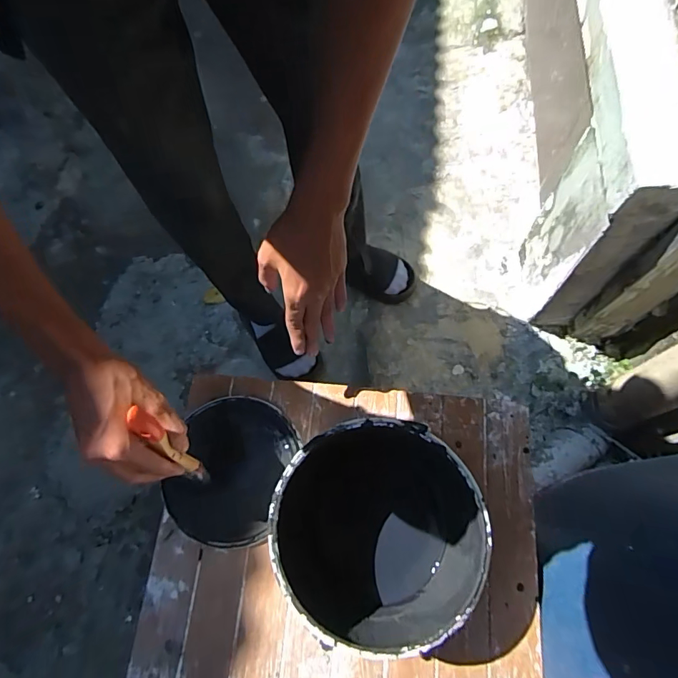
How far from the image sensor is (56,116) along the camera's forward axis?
4.509 feet

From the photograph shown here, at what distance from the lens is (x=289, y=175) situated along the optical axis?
50.88 inches

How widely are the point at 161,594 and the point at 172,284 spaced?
2.763ft

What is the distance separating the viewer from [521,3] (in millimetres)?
1447

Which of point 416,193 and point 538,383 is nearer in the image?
point 538,383

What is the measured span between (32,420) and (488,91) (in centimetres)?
154.5

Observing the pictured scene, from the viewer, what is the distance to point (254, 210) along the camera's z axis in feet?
4.261

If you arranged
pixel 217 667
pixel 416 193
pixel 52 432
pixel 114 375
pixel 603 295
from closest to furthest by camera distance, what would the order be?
pixel 114 375 → pixel 217 667 → pixel 603 295 → pixel 52 432 → pixel 416 193

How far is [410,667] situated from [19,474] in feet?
3.207

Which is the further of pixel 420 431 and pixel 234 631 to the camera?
pixel 234 631

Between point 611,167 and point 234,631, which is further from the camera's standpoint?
point 611,167

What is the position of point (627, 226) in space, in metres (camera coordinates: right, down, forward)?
(0.440, -0.172, 0.683)

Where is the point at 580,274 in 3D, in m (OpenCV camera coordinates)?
(0.437, -0.118, 0.810)

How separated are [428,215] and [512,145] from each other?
1.112 ft

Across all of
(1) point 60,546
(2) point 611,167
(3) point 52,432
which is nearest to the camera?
(2) point 611,167

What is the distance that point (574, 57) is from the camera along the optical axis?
3.328 feet

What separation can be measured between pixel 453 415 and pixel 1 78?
1684 mm

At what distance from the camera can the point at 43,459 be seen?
105.0 cm

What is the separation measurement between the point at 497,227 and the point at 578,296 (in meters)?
0.338

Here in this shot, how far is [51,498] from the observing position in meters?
1.010

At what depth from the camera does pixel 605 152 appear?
680mm

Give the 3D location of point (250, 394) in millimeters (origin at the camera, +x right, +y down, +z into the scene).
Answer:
(-119, 74, 598)

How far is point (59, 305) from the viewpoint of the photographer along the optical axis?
1.205 ft
